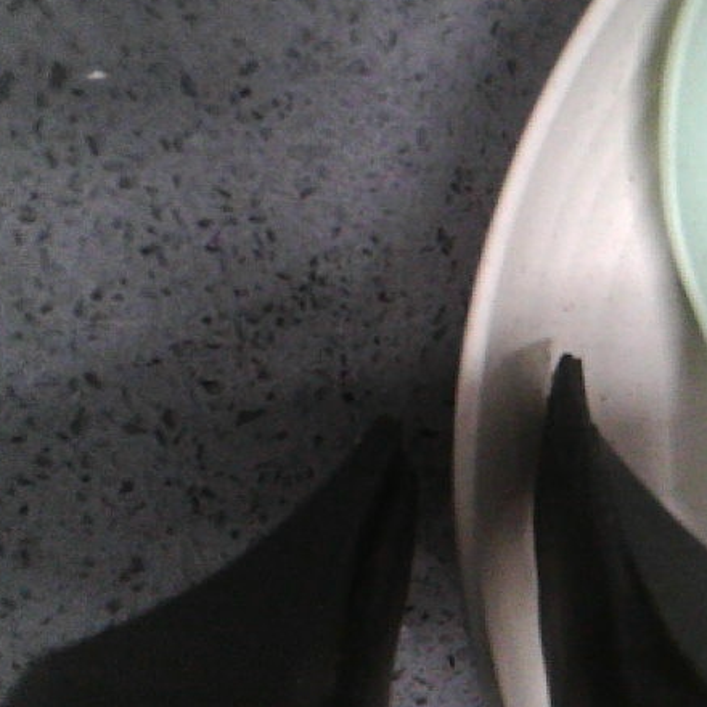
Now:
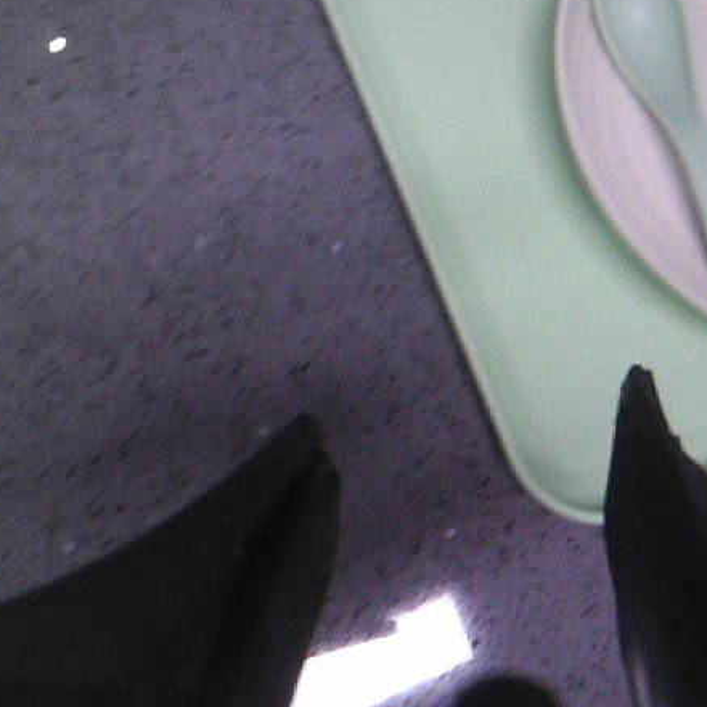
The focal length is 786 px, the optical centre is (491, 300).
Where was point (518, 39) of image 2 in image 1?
out of view
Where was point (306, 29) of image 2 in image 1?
out of view
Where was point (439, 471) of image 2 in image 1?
out of view
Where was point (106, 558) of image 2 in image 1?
on the gripper
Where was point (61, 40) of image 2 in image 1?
out of view
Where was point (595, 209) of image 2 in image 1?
out of view
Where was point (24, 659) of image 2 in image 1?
on the gripper
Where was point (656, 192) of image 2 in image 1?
out of view
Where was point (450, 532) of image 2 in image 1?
out of view
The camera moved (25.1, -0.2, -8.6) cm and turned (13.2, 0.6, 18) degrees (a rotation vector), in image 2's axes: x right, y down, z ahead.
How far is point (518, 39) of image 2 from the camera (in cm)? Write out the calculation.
Same point in image 1: out of view, so can't triangulate
Depth by eye ≈ 32.6 cm
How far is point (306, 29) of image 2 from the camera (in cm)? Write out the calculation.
Same point in image 1: out of view, so can't triangulate
Depth by eye ≈ 30.7 cm
